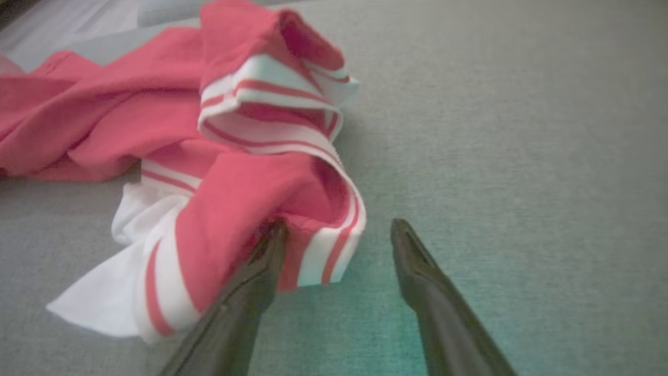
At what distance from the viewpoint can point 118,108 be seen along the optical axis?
15.2cm

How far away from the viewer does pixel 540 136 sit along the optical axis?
0.169 meters

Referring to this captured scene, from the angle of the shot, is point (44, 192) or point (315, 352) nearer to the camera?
point (315, 352)

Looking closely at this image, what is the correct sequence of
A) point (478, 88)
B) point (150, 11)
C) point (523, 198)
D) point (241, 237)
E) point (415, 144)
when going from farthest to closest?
point (150, 11)
point (478, 88)
point (415, 144)
point (523, 198)
point (241, 237)

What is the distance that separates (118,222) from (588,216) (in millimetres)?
260

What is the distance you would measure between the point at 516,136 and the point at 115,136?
0.240 metres

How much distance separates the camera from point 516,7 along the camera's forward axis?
27.0 centimetres

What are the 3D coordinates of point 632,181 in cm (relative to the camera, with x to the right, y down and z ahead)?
(17.3, -0.4, 14.7)

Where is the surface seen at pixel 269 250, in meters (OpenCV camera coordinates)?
(-0.022, 0.021, 0.090)

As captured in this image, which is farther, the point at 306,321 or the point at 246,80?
the point at 306,321

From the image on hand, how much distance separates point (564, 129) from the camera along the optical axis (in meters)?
0.171

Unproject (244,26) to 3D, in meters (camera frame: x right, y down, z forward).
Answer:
(-0.037, -0.067, 0.115)

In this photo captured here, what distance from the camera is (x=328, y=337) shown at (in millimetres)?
126

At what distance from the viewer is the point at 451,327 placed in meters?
0.064

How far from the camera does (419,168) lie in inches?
6.47

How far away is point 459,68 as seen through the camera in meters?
0.213

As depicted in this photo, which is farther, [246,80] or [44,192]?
[44,192]

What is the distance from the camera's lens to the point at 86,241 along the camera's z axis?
0.539ft

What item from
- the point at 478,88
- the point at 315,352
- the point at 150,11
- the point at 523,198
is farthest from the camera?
the point at 150,11

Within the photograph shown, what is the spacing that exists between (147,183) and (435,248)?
0.169 m

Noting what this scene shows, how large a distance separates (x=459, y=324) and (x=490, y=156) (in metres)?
0.131

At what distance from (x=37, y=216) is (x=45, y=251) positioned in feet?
0.110

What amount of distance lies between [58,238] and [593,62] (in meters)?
0.410
